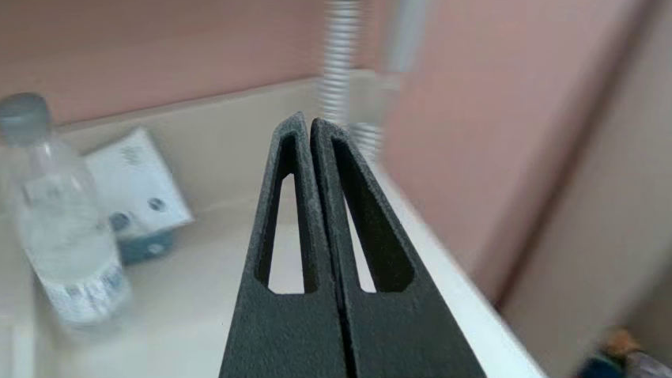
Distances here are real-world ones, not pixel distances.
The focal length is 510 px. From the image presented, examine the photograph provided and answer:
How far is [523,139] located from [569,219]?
0.618ft

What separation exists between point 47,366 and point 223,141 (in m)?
0.263

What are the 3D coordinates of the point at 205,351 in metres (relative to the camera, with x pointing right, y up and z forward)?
(-0.116, -0.142, 0.446)

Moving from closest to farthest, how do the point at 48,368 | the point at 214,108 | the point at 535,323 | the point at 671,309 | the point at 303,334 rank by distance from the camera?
the point at 303,334
the point at 48,368
the point at 214,108
the point at 535,323
the point at 671,309

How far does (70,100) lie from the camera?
0.453 m

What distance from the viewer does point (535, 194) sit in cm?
86.0

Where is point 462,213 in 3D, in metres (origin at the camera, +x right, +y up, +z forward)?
(0.192, -0.036, 0.816)

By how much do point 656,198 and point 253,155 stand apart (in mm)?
554

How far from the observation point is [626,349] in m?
1.341

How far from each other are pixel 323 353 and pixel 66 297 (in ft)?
1.253

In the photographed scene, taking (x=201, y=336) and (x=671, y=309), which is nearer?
(x=201, y=336)

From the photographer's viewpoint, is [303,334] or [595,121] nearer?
[303,334]

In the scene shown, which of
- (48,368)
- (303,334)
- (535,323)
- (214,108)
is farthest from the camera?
(535,323)

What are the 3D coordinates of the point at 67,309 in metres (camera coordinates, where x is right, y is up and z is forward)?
(-0.218, -0.098, 0.396)

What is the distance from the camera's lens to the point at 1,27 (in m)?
0.388

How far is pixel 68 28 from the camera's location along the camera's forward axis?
1.352 ft

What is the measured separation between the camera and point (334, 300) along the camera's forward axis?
0.081 m

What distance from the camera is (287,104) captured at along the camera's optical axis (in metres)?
0.545

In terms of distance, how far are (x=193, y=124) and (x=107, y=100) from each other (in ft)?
0.285

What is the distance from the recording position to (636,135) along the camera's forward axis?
2.393 ft

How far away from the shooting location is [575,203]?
0.845 m

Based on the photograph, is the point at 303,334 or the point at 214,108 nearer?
the point at 303,334

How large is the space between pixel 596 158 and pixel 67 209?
2.377ft
